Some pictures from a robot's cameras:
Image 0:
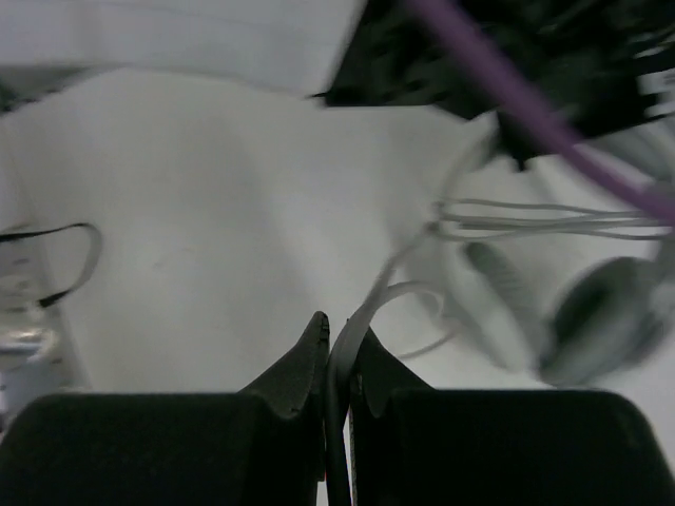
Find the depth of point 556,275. 451 mm
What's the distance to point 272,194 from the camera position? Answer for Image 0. 473 mm
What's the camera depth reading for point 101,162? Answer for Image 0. 482 mm
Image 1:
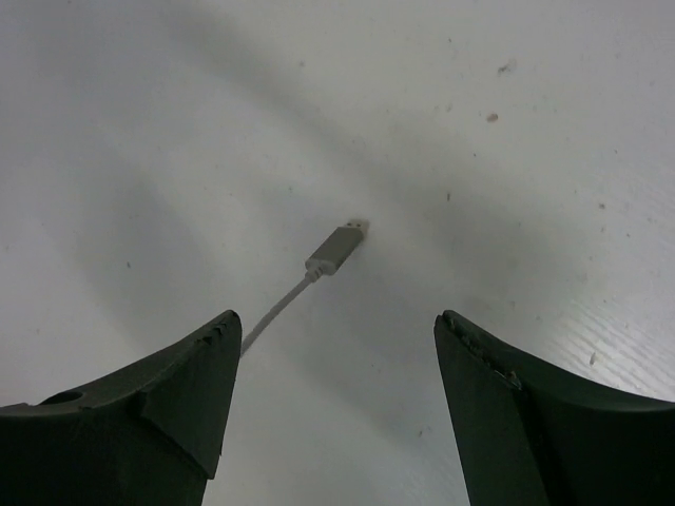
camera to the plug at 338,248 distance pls 225 mm
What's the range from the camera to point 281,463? 254 mm
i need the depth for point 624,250 191 mm
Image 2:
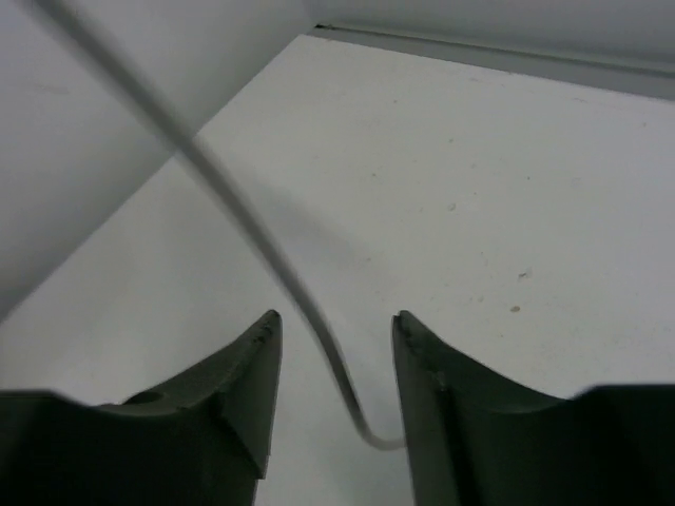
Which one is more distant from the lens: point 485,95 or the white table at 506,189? Point 485,95
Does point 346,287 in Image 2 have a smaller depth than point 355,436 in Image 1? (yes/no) No
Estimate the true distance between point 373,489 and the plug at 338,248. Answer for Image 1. 136 mm
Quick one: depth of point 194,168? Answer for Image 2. 592 mm
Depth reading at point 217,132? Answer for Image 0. 490 mm
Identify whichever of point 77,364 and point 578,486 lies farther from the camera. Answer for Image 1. Point 77,364
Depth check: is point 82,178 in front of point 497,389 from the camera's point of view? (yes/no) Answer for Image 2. No
